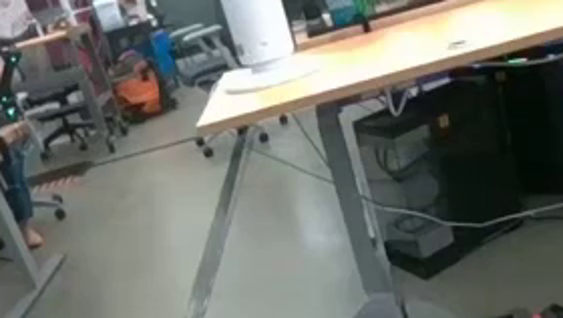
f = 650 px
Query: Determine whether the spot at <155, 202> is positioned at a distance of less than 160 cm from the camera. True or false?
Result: false
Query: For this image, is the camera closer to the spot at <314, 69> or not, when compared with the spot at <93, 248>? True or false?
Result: true
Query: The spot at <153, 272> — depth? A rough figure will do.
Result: 292 cm
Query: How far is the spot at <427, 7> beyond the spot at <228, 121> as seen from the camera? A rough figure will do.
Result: 71 cm
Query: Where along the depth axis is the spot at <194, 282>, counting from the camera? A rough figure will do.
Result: 267 cm
